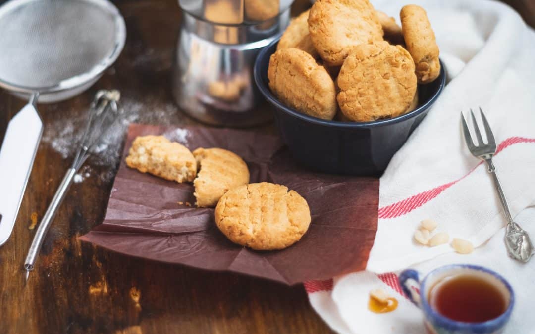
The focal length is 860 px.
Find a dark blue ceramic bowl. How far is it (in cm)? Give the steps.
Position in the image: (344, 134)
Endpoints: (275, 120), (406, 138)
Apparent size = √((406 - 275)² + (138 - 120)²) = 132 px
Real size ≈ 9.5 cm
Depth = focal length · real size / apparent size = 860 · 9.5 / 132 = 61.9 cm
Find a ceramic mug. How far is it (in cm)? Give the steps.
Position in the image: (444, 322)
Endpoints: (401, 287), (511, 310)
Apparent size = √((511 - 401)² + (310 - 287)²) = 112 px
Real size ≈ 6.6 cm
Depth = focal length · real size / apparent size = 860 · 6.6 / 112 = 50.7 cm
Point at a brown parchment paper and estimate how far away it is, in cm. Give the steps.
Position in the image: (198, 233)
Endpoints: (108, 203), (376, 224)
Apparent size = √((376 - 108)² + (224 - 203)²) = 269 px
Real size ≈ 18.5 cm
Depth = focal length · real size / apparent size = 860 · 18.5 / 269 = 59.1 cm
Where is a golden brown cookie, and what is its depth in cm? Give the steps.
Position in the image: (262, 216)
Endpoints: (215, 213), (309, 218)
Apparent size = √((309 - 215)² + (218 - 213)²) = 94 px
Real size ≈ 6.3 cm
Depth = focal length · real size / apparent size = 860 · 6.3 / 94 = 57.6 cm
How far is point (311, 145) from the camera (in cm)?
62.1
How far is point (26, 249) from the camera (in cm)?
59.3
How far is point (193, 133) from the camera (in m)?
0.688
